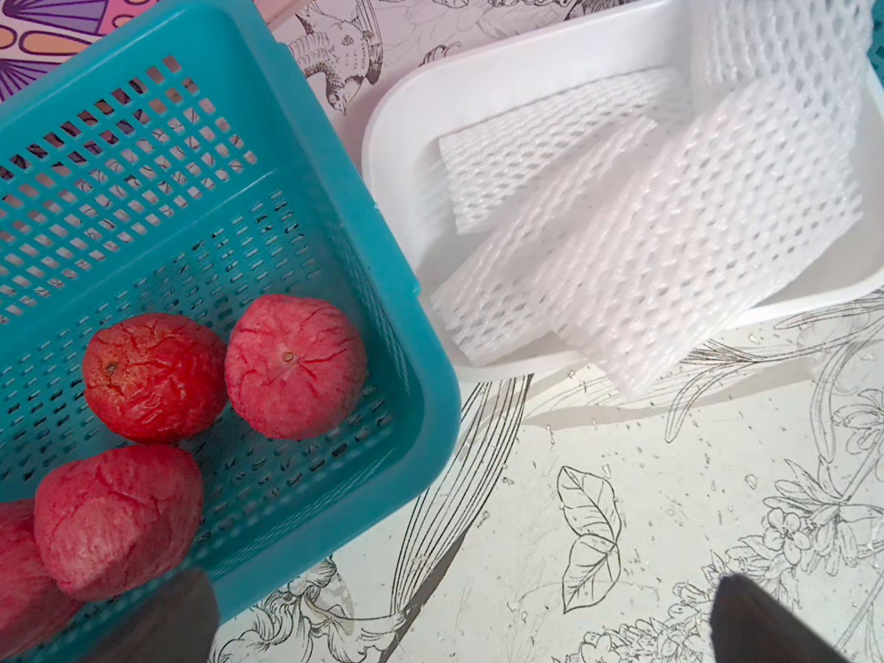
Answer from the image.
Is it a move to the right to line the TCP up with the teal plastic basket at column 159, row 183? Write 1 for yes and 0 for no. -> 0
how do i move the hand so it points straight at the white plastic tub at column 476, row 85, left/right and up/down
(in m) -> 0.006 meters to the right and 0.067 meters up, roughly.
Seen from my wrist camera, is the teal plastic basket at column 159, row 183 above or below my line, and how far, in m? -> Jog 0.015 meters up.
